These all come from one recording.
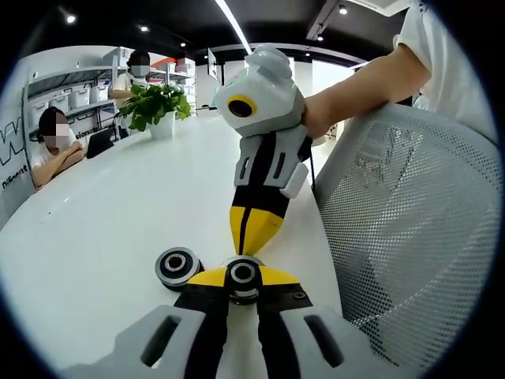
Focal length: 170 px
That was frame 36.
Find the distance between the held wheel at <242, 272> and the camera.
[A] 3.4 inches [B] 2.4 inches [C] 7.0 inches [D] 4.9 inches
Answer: D
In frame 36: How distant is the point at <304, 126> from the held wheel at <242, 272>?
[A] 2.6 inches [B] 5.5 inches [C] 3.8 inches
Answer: B
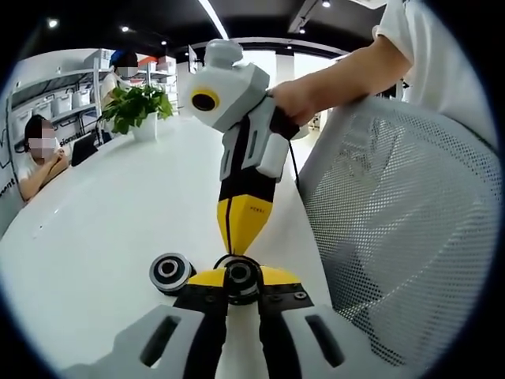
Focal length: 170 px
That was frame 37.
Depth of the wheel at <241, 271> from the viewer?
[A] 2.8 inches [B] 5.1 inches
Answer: B
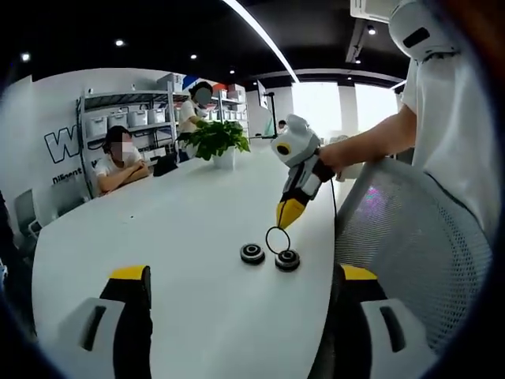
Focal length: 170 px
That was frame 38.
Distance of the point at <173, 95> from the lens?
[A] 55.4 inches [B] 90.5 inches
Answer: B
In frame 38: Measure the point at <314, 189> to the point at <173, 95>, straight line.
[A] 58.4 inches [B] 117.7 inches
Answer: B
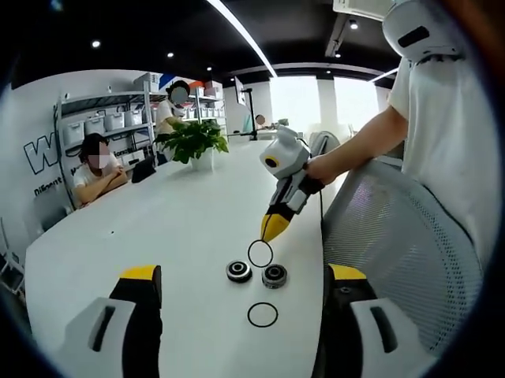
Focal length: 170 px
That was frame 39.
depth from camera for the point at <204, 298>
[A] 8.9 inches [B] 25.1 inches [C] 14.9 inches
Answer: A
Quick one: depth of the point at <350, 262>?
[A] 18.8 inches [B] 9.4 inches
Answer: B
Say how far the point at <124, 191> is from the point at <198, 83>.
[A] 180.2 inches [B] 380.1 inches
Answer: A
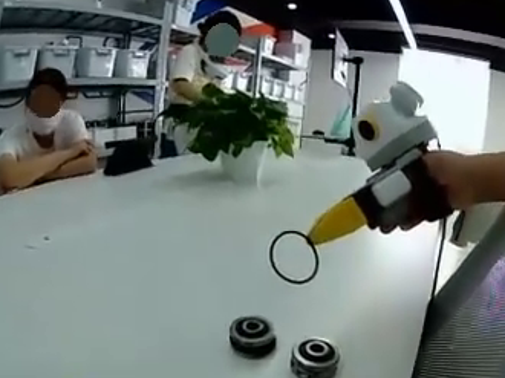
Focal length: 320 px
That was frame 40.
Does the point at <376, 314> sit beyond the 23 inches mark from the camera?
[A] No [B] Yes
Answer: A
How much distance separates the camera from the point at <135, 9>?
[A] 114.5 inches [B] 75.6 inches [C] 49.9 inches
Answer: A
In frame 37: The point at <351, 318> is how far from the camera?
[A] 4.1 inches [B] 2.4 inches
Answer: A
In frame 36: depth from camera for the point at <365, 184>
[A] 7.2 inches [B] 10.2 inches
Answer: A
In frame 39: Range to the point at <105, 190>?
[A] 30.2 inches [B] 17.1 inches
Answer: A
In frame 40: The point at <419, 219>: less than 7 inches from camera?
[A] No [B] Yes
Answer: A
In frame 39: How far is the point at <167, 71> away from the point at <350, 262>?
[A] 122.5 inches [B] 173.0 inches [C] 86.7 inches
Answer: B
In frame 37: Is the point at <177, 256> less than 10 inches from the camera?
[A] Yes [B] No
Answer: A
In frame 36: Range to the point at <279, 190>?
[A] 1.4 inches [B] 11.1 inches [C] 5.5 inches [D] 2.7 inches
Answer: C
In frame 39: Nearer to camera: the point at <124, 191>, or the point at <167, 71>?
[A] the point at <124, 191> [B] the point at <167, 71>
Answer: A
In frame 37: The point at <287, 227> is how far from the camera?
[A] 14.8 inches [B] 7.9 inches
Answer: B
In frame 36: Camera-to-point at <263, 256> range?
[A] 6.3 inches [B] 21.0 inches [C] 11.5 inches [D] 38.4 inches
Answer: A
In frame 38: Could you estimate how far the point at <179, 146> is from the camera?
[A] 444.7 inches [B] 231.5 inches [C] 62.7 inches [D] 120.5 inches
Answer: C
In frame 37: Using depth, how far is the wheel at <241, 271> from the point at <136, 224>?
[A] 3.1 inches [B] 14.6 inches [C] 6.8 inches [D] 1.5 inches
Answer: C
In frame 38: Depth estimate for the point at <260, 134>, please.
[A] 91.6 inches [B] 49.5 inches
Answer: A
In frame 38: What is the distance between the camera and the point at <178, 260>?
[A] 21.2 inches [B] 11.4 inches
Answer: B
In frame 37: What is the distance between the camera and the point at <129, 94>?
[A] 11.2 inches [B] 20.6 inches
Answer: B
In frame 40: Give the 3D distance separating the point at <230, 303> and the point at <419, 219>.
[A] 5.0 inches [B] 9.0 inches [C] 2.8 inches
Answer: B
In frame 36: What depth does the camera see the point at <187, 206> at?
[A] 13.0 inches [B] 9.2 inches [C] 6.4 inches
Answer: B
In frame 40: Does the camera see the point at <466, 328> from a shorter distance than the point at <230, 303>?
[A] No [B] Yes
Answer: B
